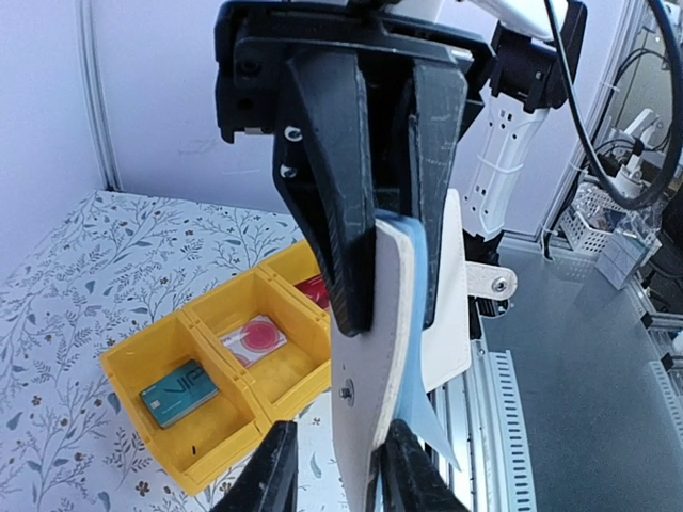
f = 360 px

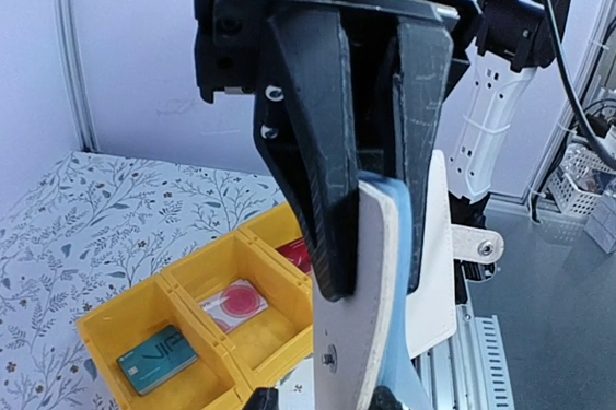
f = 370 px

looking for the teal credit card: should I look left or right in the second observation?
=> left
